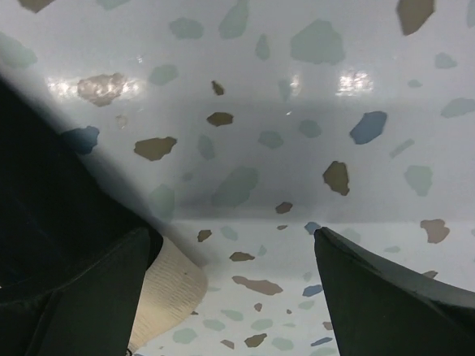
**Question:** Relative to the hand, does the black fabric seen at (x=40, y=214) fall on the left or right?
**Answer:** Left.

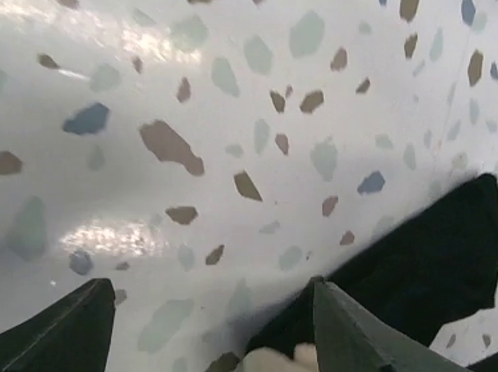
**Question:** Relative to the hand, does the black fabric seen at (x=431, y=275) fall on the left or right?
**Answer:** Right.

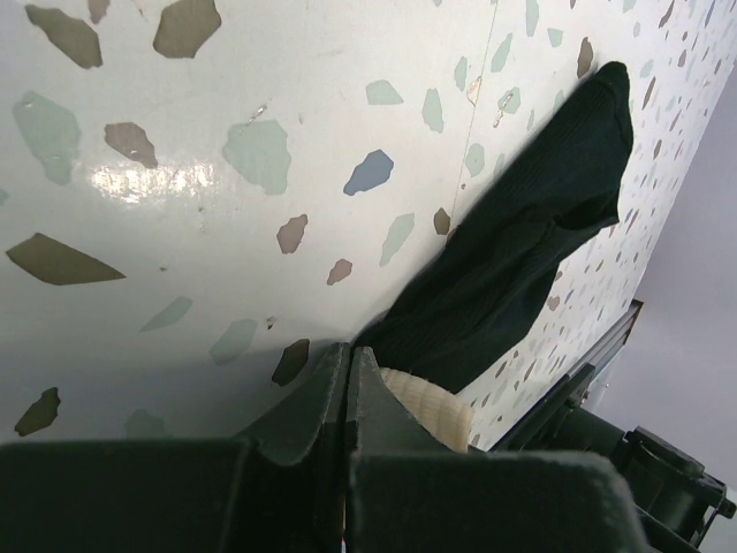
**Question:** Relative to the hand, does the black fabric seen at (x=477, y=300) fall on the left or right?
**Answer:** Right.

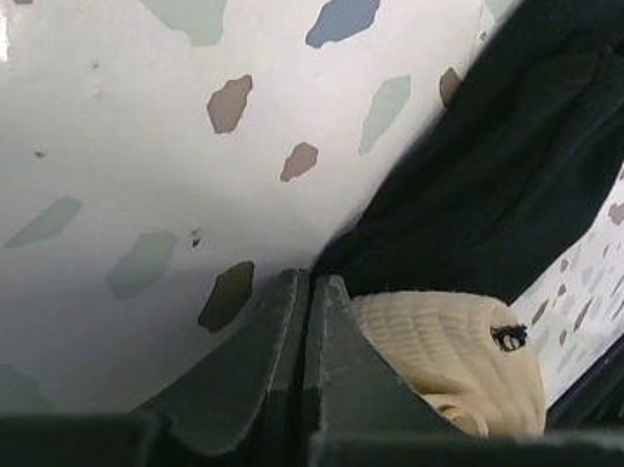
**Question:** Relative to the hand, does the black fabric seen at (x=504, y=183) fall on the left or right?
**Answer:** Right.

